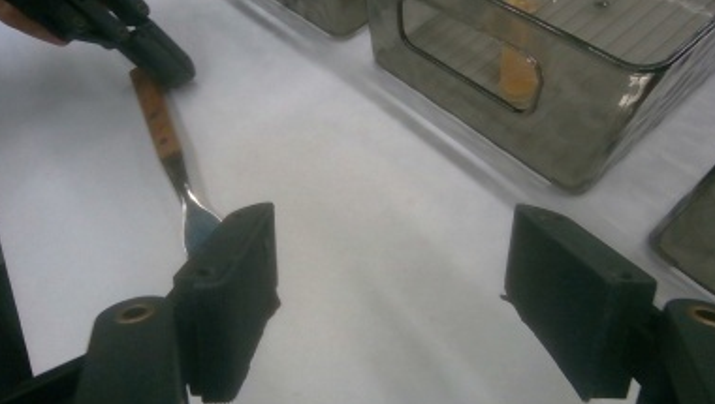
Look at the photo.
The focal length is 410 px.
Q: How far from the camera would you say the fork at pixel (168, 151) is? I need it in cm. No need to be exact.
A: 24 centimeters
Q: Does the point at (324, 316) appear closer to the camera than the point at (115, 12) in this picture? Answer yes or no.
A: yes
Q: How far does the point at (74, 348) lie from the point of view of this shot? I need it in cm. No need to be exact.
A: 19 centimeters
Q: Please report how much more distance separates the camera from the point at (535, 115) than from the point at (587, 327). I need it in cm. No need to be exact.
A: 10 centimeters
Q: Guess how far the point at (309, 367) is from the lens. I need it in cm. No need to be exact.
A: 17 centimeters
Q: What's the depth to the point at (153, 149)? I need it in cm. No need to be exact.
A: 25 centimeters
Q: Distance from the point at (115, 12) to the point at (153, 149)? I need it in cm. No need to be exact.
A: 9 centimeters
